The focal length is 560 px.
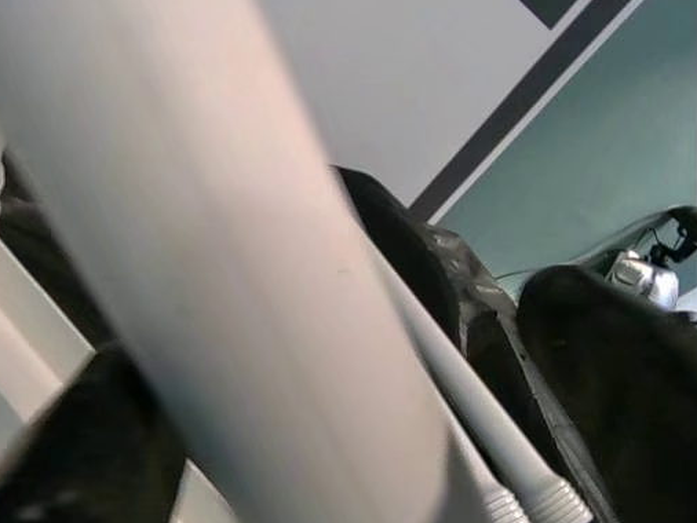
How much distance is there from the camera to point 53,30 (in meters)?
0.059

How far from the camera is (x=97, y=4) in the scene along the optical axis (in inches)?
2.30

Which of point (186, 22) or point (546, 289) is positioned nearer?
point (186, 22)

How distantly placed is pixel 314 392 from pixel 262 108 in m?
0.033

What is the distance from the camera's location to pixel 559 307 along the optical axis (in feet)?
0.293

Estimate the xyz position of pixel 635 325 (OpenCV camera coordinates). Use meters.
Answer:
(0.038, 0.009, 0.077)

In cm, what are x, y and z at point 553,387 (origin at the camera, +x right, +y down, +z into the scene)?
(3.0, 1.9, 8.5)

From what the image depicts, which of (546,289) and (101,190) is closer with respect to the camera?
(101,190)

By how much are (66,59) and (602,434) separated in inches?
3.23

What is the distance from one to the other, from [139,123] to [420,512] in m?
0.057

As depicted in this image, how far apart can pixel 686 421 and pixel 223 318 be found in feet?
0.178

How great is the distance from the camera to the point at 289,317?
0.063 metres

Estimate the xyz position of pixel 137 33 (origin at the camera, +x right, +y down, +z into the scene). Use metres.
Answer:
(-0.023, -0.025, 0.059)

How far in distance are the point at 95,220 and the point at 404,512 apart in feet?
0.167

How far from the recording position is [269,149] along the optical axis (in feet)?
0.205

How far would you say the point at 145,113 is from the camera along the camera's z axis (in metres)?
0.060

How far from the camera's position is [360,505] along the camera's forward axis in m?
0.068

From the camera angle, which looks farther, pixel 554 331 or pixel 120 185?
pixel 554 331

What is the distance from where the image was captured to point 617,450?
0.075 meters

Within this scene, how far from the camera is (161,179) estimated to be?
61mm
